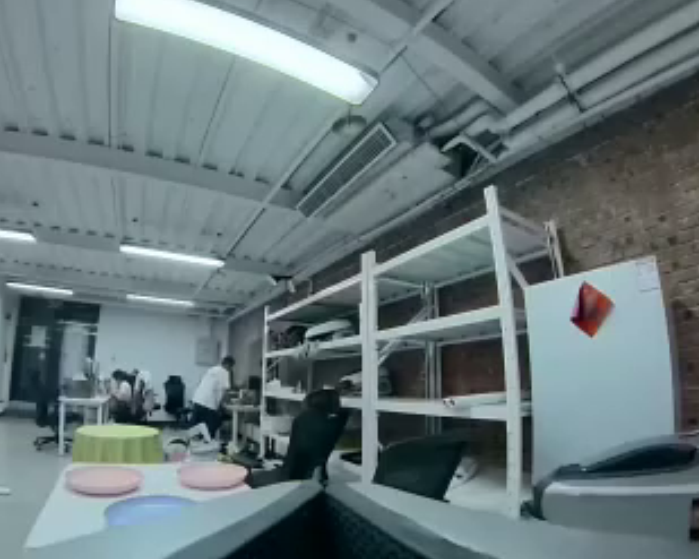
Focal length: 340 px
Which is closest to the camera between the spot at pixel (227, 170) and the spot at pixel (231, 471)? The spot at pixel (231, 471).
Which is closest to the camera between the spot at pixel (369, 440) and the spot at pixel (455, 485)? The spot at pixel (455, 485).
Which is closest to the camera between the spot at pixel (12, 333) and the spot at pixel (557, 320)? The spot at pixel (557, 320).
